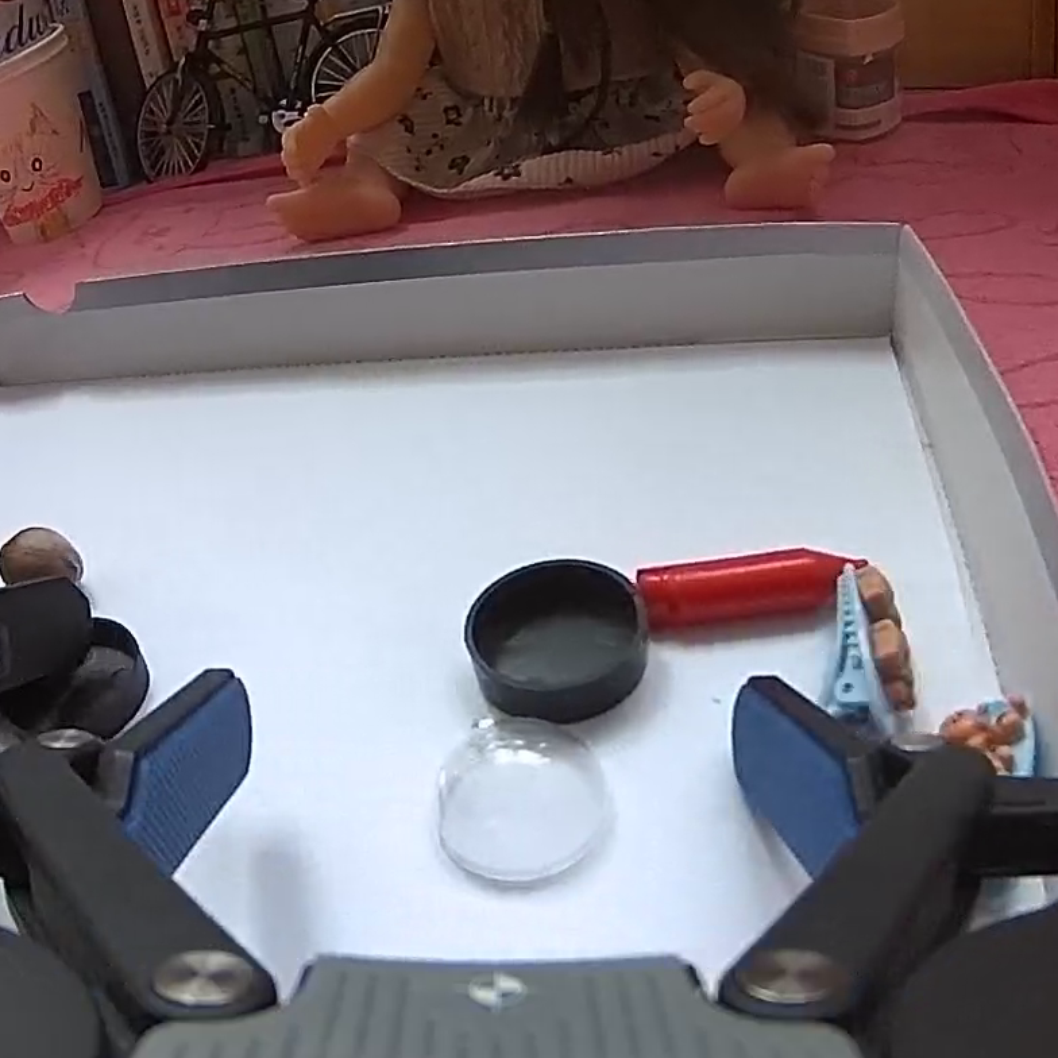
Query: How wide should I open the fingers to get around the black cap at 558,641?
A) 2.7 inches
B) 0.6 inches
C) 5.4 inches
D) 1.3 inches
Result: D
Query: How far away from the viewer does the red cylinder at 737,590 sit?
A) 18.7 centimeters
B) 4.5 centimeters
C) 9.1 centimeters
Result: A
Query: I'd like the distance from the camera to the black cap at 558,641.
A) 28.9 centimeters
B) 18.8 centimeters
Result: B
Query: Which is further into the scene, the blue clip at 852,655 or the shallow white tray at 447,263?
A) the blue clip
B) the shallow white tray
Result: B
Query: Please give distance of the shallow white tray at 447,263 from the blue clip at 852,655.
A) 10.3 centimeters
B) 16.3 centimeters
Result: B
